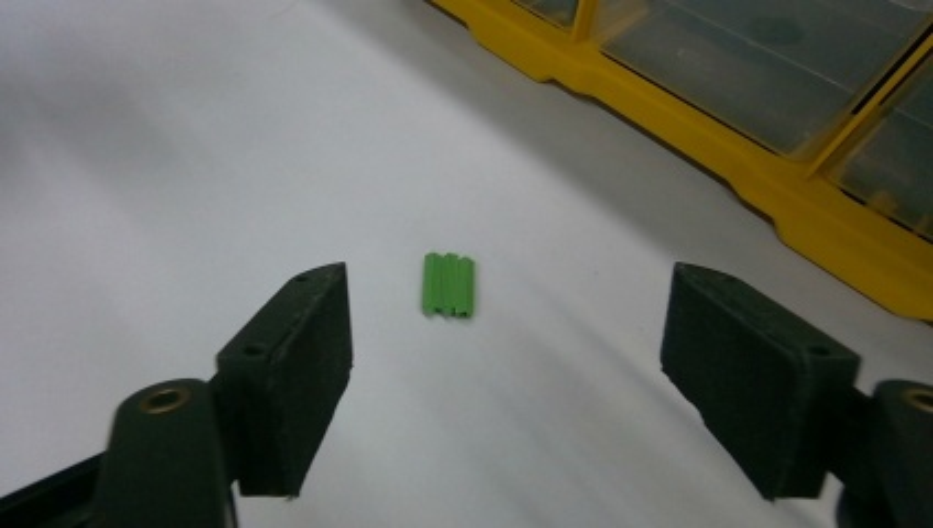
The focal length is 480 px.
| the green block measured width | 0.02 m. |
| depth reading for the green block | 0.18 m. |
| the organizer depth estimate | 0.20 m. |
